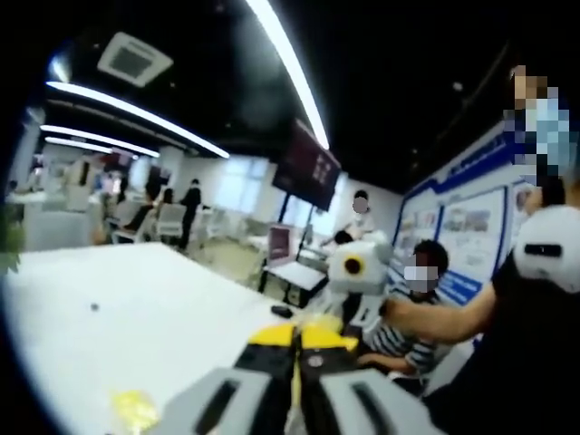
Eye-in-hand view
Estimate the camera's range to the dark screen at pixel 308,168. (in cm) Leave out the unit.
96.2
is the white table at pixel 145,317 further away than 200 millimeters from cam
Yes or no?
yes
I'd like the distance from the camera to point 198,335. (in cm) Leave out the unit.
45.2
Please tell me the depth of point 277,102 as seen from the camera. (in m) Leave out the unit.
2.546
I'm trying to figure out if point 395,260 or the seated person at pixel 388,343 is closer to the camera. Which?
seated person at pixel 388,343
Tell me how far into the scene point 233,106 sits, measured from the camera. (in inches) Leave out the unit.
108.5
